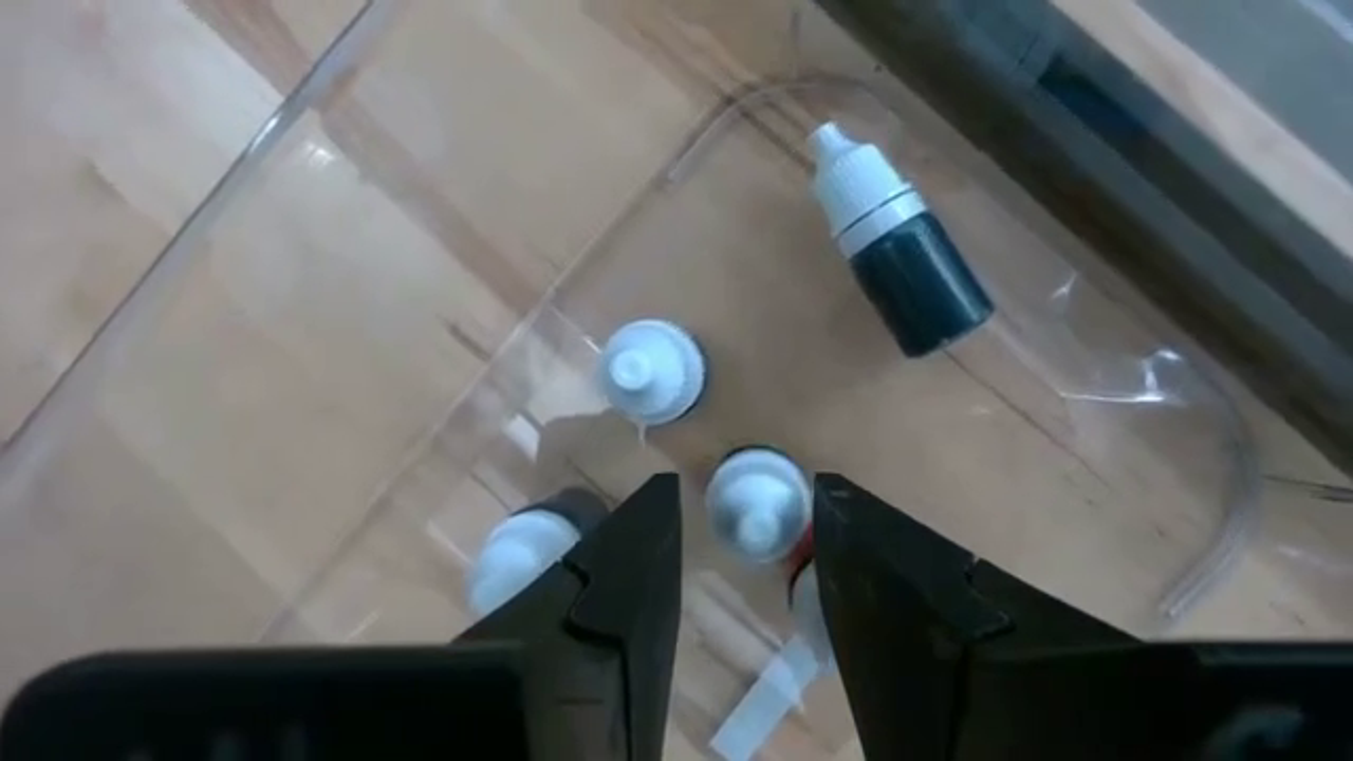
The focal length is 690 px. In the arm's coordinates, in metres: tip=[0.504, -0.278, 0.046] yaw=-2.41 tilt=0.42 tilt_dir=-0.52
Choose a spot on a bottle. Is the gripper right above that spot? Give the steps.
Bottle: at (755, 504)
Going straight down, the gripper lands at: (747, 498)
Error right in the image ≈ 0.001 m
Error up in the image ≈ 0.000 m
Image right, in the arm's axes = (cos(yaw), sin(yaw)) = (cos(-2.41), sin(-2.41)) = (-0.744, -0.668)
Image up, in the arm's axes = (-sin(yaw), cos(yaw)) = (0.668, -0.744)
Move = error right × image right + error up × image up = 0.001 × (-0.744, -0.668) + 0.000 × (0.668, -0.744) = (-0.001, -0.001) m
Target = tip + move = (0.504, -0.278) + (-0.001, -0.001) = (0.503, -0.279) m
Length of the move = √((-0.001)² + (-0.001)²) = 0.001 m
Lined up (within 0.02 m)? 0.001 < 0.02, so yes
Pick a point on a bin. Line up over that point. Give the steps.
Bin: at (318, 252)
Going straight down, the gripper lands at: (747, 498)
Error right in the image ≈ -0.102 m
Error up in the image ≈ 0.050 m
Image right, in the arm's axes = (cos(yaw), sin(yaw)) = (cos(-2.41), sin(-2.41)) = (-0.744, -0.668)
Image up, in the arm's axes = (-sin(yaw), cos(yaw)) = (0.668, -0.744)
Move = error right × image right + error up × image up = -0.102 × (-0.744, -0.668) + 0.050 × (0.668, -0.744) = (0.109, 0.031) m
Target = tip + move = (0.504, -0.278) + (0.109, 0.031) = (0.613, -0.247) m
Length of the move = √(0.109² + 0.031²) = 0.113 m
Already lined up (within 0.02 m)? 0.113 ≥ 0.02, so no
